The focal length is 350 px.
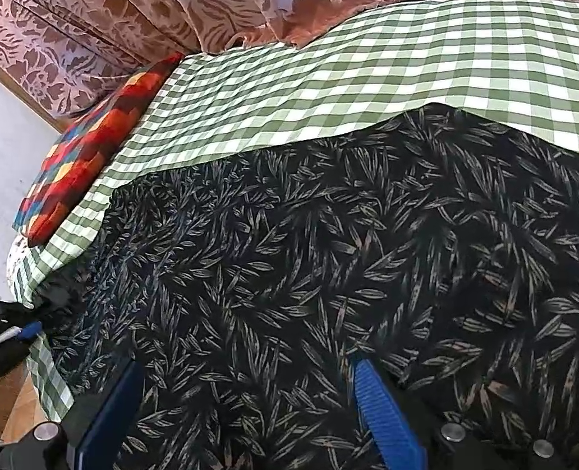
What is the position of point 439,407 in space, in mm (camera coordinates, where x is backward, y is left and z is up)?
(-101, -54, -58)

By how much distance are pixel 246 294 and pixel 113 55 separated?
0.765m

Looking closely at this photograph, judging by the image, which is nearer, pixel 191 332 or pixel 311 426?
pixel 311 426

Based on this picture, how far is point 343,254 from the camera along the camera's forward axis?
0.538 ft

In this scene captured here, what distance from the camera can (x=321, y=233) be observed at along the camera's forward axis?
17.6cm

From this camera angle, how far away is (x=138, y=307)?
7.63 inches

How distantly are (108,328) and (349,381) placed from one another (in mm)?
159

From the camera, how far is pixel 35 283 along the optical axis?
392mm

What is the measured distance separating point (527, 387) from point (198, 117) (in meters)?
0.443

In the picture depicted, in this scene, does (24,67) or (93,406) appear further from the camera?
(24,67)

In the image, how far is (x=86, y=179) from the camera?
19.59 inches

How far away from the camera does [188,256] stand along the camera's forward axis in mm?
206

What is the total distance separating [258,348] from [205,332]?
31 millimetres

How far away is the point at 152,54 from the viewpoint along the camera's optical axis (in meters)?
0.642

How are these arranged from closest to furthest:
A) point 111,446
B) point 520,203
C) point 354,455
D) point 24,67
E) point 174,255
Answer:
point 111,446
point 354,455
point 520,203
point 174,255
point 24,67

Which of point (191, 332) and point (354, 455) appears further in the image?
point (191, 332)

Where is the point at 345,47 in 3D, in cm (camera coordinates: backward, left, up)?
(-31.3, -6.2, 19.2)

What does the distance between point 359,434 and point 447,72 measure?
0.810 ft

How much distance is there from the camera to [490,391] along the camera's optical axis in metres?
0.096

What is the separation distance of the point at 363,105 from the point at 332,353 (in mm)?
185

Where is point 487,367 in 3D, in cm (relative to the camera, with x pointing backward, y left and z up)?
(-10.2, -7.3, -4.4)

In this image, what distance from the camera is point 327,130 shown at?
0.798 ft

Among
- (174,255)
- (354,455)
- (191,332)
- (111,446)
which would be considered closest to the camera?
(111,446)
